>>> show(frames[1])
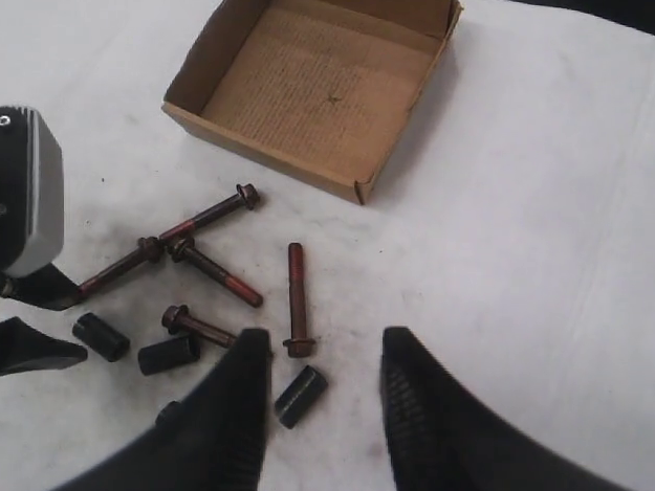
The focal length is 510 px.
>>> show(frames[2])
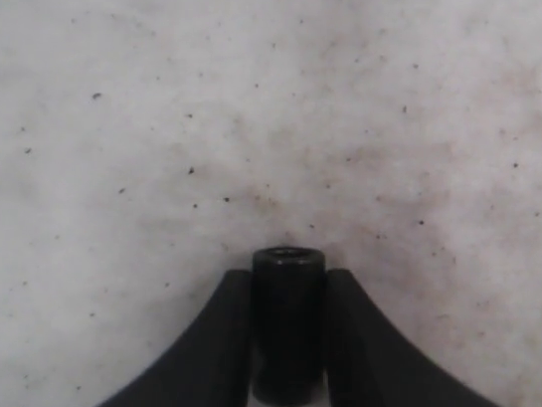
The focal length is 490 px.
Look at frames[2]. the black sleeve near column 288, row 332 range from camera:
10.8 cm
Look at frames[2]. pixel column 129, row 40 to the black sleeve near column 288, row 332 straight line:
7.8 cm
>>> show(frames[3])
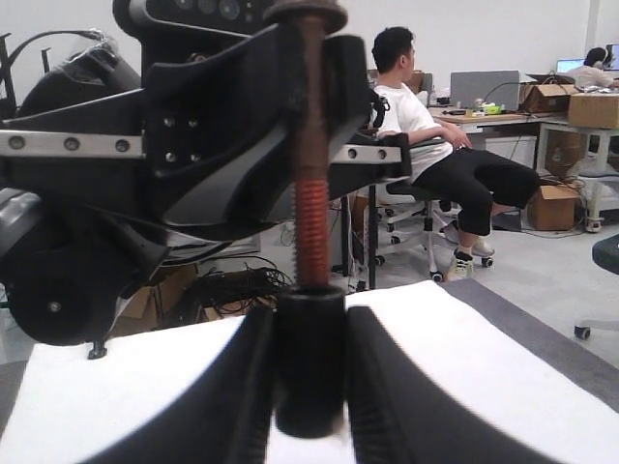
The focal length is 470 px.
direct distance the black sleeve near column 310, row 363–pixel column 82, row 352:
62.5 cm
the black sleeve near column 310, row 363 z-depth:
10.6 cm
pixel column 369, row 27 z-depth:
446.9 cm
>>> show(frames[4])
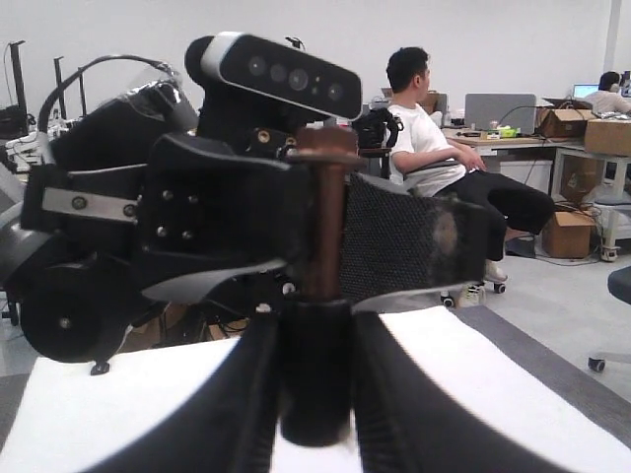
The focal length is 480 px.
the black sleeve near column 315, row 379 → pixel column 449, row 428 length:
4.1 cm
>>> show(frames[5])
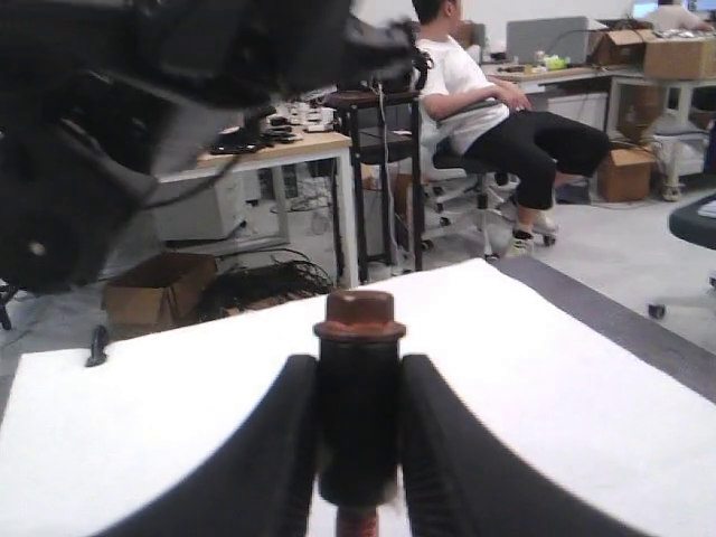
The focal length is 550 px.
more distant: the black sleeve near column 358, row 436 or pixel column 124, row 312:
Pixel column 124, row 312
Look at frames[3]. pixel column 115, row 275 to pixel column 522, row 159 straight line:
361.0 cm
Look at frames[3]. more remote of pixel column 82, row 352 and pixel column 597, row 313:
Pixel column 597, row 313
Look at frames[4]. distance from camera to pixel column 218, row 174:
13.4 cm
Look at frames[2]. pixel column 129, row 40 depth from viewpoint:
11.7 cm
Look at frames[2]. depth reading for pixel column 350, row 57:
12.1 cm
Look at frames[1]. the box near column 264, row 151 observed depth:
33.0 cm
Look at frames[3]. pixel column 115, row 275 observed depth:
23.2 cm
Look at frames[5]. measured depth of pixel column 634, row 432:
44.8 cm
